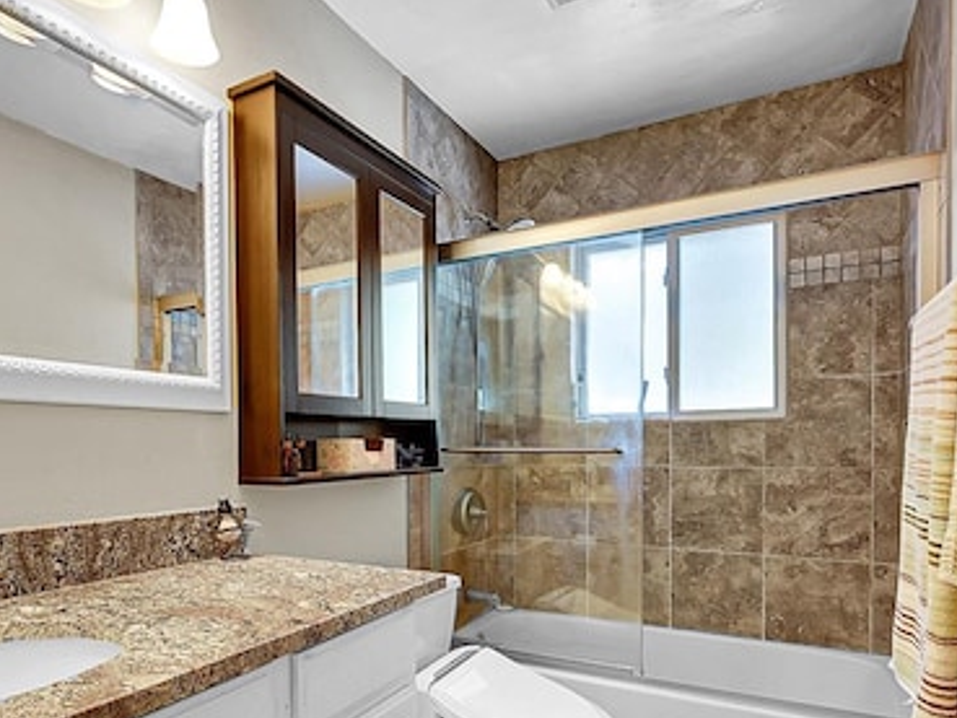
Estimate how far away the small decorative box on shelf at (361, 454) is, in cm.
199.1
